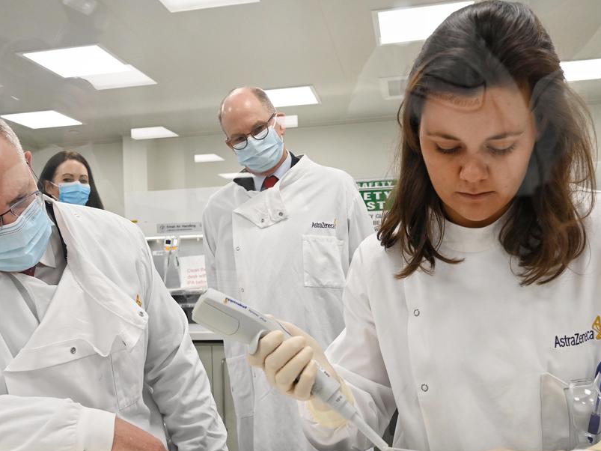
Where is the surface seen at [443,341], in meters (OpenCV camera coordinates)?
(0.25, 0.21, 1.00)

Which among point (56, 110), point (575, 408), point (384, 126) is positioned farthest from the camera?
point (56, 110)

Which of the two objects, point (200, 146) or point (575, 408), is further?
point (200, 146)

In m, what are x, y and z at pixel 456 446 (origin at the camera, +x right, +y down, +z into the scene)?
(0.27, 0.38, 0.98)

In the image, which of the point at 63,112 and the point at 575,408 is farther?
the point at 63,112

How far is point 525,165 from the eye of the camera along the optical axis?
3.23 ft

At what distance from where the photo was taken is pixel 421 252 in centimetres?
104

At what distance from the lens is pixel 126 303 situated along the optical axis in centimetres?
130

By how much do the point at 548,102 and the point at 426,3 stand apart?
45 centimetres

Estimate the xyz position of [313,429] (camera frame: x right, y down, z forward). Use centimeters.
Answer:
(2, 37, 100)

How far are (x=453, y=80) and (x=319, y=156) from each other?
535 millimetres

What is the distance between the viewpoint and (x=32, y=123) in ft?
4.81

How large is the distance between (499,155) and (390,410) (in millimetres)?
529

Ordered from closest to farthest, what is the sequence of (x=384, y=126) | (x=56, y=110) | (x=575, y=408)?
(x=575, y=408) < (x=384, y=126) < (x=56, y=110)

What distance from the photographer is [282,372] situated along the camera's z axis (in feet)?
2.89

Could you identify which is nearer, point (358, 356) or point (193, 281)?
point (358, 356)

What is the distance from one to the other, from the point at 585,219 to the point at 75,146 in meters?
1.30

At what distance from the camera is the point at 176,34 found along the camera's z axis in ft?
4.60

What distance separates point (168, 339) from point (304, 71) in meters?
0.79

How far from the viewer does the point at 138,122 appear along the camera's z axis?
150 centimetres

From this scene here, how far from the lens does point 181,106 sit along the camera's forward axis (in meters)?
1.45

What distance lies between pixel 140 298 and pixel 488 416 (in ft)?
2.81

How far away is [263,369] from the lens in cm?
92
